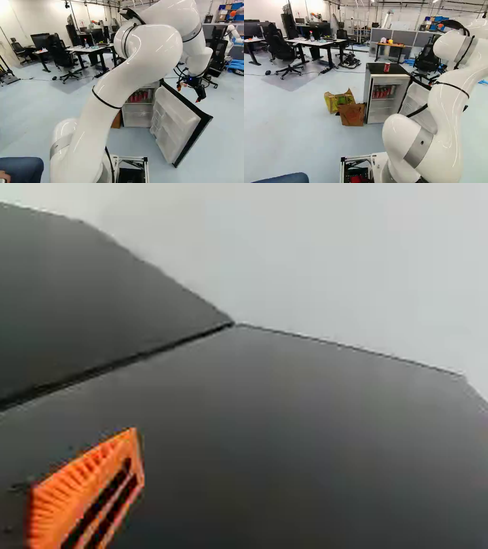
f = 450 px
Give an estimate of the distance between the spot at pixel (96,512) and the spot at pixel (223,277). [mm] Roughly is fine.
I get 813 millimeters.
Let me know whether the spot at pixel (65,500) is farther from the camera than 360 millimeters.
Nope
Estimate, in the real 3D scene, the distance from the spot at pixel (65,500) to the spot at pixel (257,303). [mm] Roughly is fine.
Estimated: 808 millimeters.
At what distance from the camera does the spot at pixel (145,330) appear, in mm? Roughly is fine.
It's roughly 629 millimeters from the lens.
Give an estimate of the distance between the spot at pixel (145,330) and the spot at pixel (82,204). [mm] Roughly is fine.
approx 511 millimeters
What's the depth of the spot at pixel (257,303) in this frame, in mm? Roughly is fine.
Maybe 933 millimeters.
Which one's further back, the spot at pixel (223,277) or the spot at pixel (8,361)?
It would be the spot at pixel (223,277).
